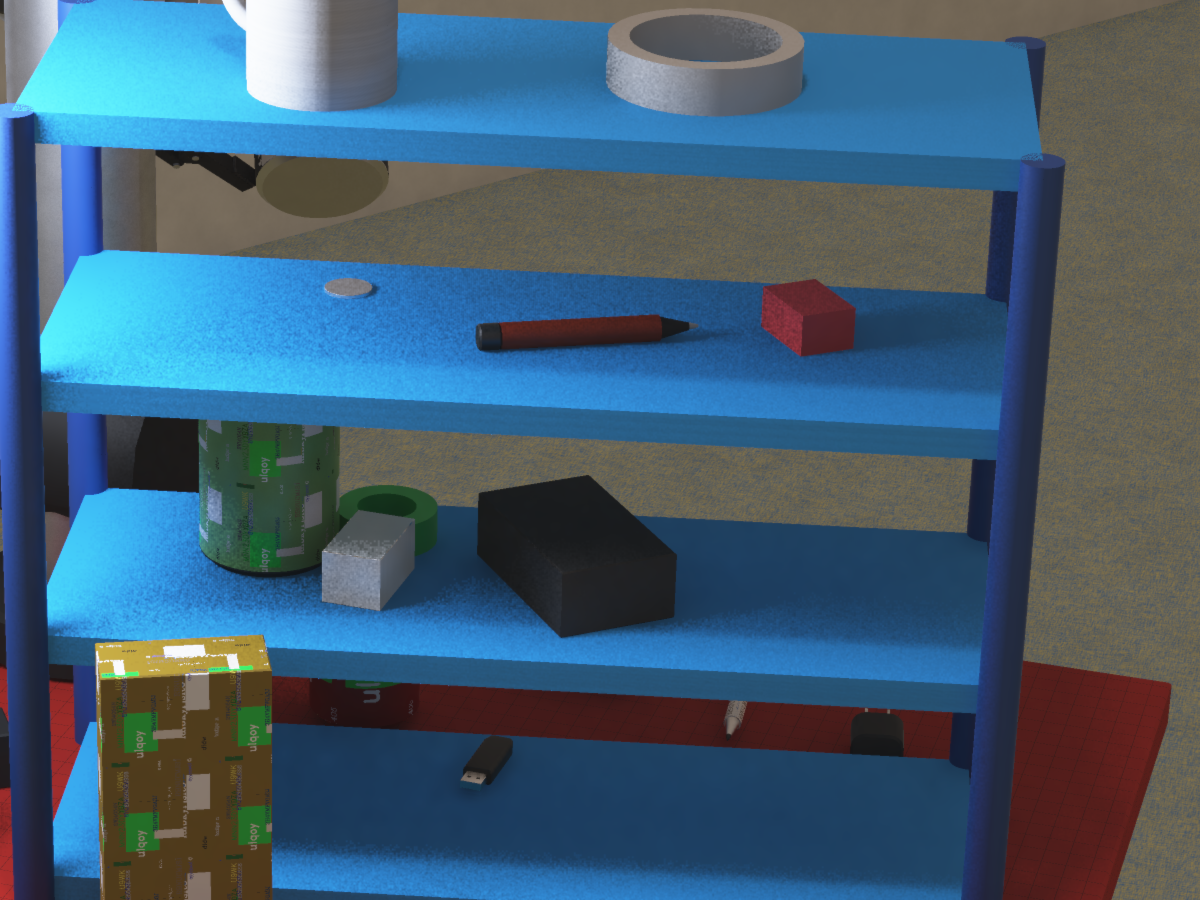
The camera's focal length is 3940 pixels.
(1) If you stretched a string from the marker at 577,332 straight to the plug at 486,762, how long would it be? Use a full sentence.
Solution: A string stretched from the marker at 577,332 to the plug at 486,762 would measure 0.29 metres.
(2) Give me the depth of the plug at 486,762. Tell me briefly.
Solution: The plug at 486,762 sits 2.17 metres from the camera.
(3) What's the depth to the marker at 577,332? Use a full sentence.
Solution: From where the picture was taken, the marker at 577,332 is about 2.00 metres away.
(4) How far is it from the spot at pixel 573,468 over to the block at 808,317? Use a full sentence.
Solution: The segment joining the spot at pixel 573,468 and the block at 808,317 has a length of 2.75 metres.
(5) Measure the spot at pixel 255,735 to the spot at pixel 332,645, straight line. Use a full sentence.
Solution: The distance separating the spot at pixel 255,735 and the spot at pixel 332,645 is roughly 0.08 metres.
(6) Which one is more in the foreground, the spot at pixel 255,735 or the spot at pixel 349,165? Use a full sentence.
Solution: Of the spot at pixel 255,735 and the spot at pixel 349,165, nearest the camera position is the spot at pixel 255,735.
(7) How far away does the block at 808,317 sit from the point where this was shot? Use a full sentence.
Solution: The block at 808,317 lies at roughly 2.00 metres from the camera.
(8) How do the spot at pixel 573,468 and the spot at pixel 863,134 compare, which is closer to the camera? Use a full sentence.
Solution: In the depth comparison of the spot at pixel 573,468 and the spot at pixel 863,134, the closer one is the spot at pixel 863,134.
